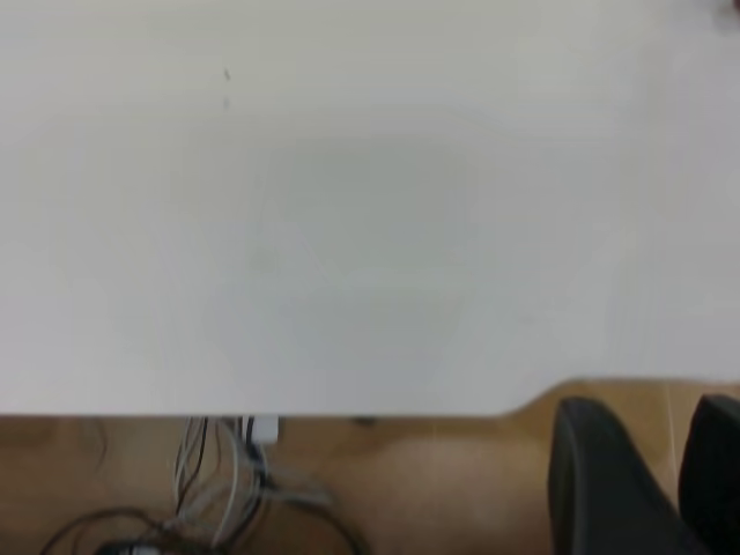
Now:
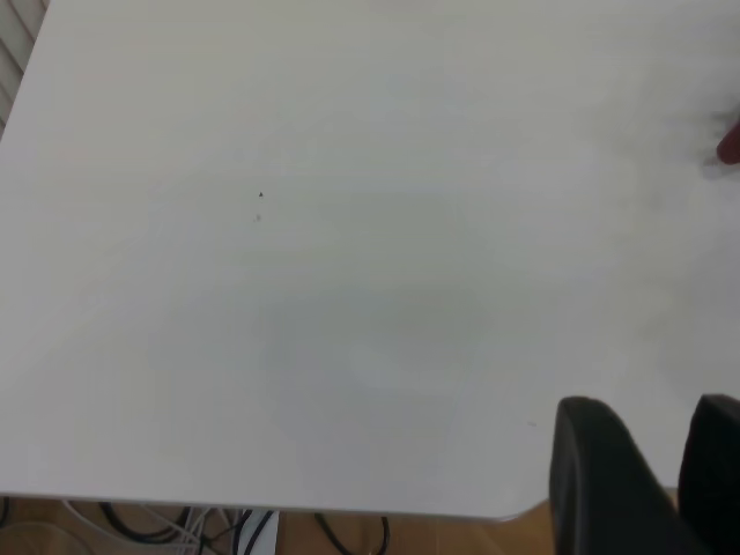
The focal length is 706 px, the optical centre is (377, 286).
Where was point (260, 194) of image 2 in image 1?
[226, 75]
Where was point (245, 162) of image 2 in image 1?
[206, 34]
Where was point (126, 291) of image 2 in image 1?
[91, 192]
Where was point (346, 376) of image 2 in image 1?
[333, 275]
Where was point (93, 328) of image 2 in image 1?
[60, 234]
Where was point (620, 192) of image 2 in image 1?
[624, 53]
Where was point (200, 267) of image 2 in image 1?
[168, 161]
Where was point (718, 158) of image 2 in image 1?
[733, 9]
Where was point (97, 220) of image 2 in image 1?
[49, 111]
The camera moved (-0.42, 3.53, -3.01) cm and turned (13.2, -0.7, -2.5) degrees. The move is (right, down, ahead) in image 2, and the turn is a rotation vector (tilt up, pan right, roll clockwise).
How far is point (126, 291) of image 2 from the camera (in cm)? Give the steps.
Match in image 1: (91, 192)
Lens distortion: small
Corrected for the turn = (91, 192) rotated by (-13.2, 0.7, 2.5) degrees = (103, 343)
Parallax in y = 343 − 291 = 52 px
Pixels from centre = 343 − 286 = 57 px
Depth = (focal length × move down − pixels from centre × move ahead) ÷ parallax = (706 × 3.53 − 57 × (-3.01)) ÷ 52 = (2492.18 − (-171.57)) ÷ 52 = 2663.75 ÷ 52 = 51.2 cm
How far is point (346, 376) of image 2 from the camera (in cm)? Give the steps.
Match in image 1: (333, 275)
Lens distortion: small
Corrected for the turn = (333, 275) rotated by (-13.2, 0.7, 2.5) degrees = (338, 438)
Parallax in y = 438 − 376 = 62 px
Pixels from centre = 438 − 286 = 152 px
Depth = (focal length × move down − pixels from centre × move ahead) ÷ parallax = (706 × 3.53 − 152 × (-3.01)) ÷ 62 = (2492.18 − (-457.52)) ÷ 62 = 2949.7 ÷ 62 = 47.6 cm
